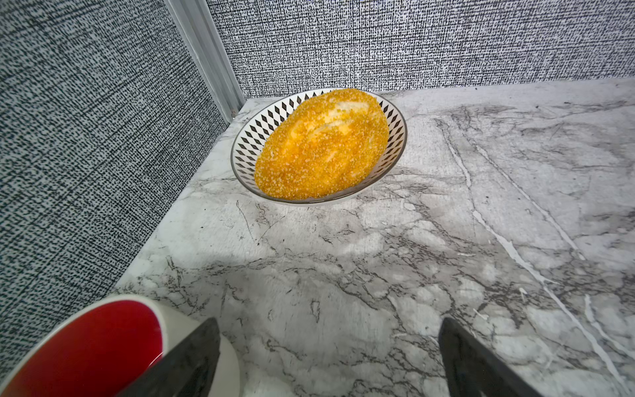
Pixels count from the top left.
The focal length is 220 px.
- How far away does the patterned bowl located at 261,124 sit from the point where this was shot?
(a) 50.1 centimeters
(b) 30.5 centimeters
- b
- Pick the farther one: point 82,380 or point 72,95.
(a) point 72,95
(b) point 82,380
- a
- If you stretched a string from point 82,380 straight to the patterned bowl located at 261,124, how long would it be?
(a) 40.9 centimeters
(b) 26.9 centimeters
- b
